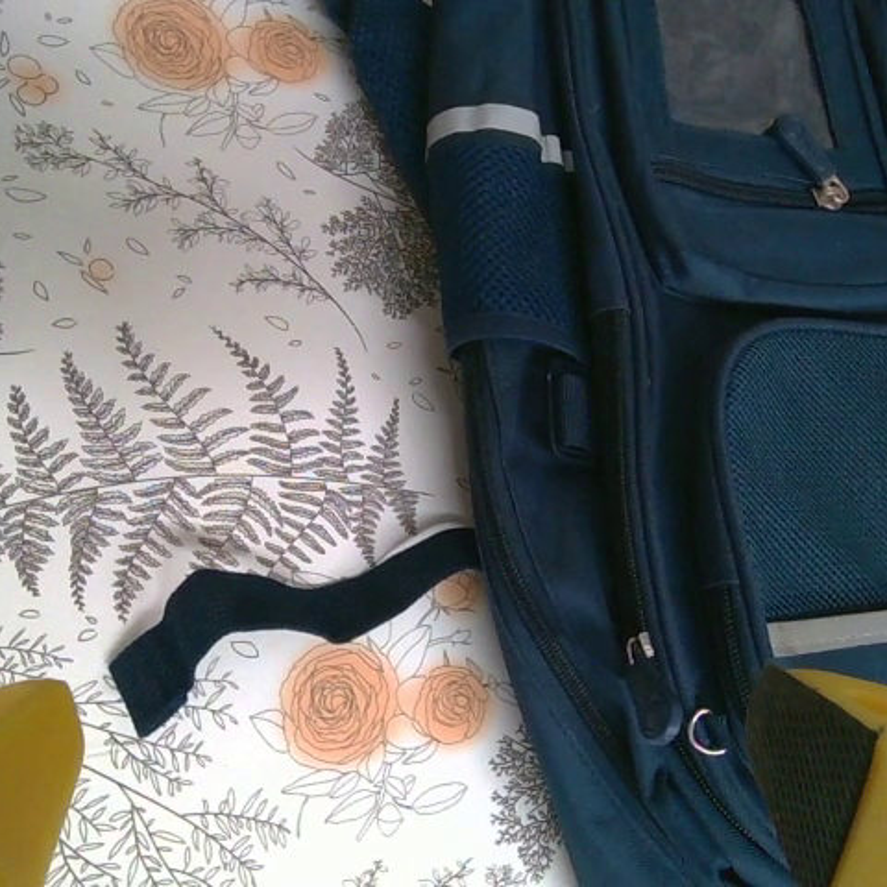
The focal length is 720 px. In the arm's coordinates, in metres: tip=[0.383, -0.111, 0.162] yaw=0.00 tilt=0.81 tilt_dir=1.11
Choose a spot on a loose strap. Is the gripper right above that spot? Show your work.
Loose strap: at (270, 619)
Spot straight below the gripper: (220, 664)
Error right in the image ≈ 0.008 m
Error up in the image ≈ 0.013 m
Image right, in the arm's axes = (cos(yaw), sin(yaw)) = (cos(0.00), sin(0.00)) = (1.000, 0.000)
Image up, in the arm's axes = (-sin(yaw), cos(yaw)) = (0.000, 1.000)
Move = error right × image right + error up × image up = 0.008 × (1.000, 0.000) + 0.013 × (0.000, 1.000) = (0.008, 0.013) m
New position = tip + move = (0.383, -0.111) + (0.008, 0.013) = (0.391, -0.098) m
Distance to move = √(0.008² + 0.013²) = 0.015 m
Lined up (within 0.02 m)? 0.015 < 0.02, so yes
